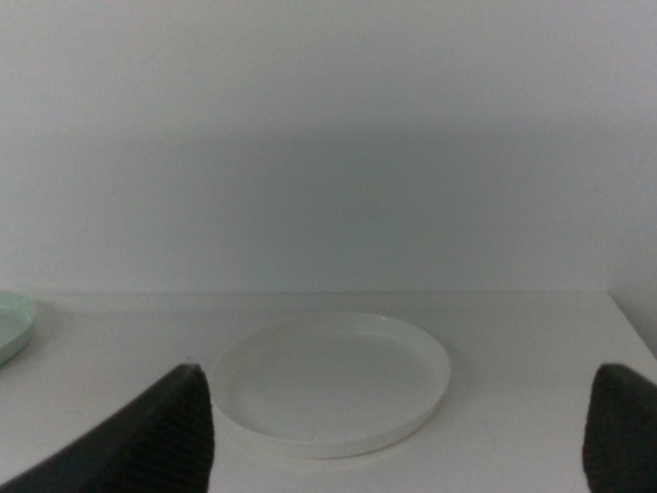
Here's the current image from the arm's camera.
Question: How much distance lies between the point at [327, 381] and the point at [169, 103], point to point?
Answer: 312 millimetres

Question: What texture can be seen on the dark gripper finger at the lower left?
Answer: Fine parallel ridges

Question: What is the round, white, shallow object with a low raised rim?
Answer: A plate or shallow tray

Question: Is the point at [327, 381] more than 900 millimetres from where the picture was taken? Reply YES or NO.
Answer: NO

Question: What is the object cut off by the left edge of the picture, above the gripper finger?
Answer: It is a pale green, shallow round dish.

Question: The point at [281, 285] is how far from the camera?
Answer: 668 millimetres

